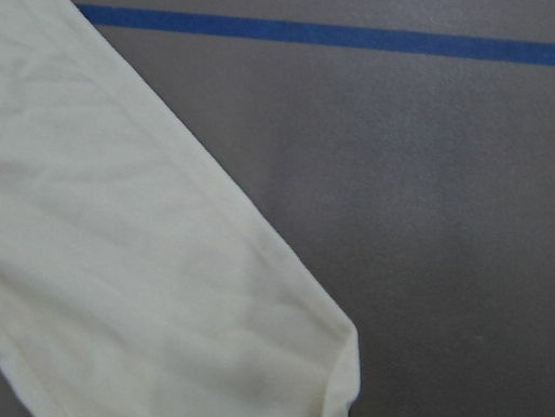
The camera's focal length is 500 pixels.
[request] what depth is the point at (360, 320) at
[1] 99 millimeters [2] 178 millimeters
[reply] 2
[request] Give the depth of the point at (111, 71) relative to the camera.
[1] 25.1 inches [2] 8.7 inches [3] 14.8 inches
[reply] 2
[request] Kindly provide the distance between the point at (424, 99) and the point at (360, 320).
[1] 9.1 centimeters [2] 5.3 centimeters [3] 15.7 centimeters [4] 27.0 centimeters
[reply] 1
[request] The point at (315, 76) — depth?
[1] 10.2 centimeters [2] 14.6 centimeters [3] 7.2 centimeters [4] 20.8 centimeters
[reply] 4
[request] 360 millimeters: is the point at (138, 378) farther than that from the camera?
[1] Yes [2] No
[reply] 2
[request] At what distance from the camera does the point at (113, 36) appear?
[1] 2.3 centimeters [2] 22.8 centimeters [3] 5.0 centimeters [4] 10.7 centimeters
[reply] 2
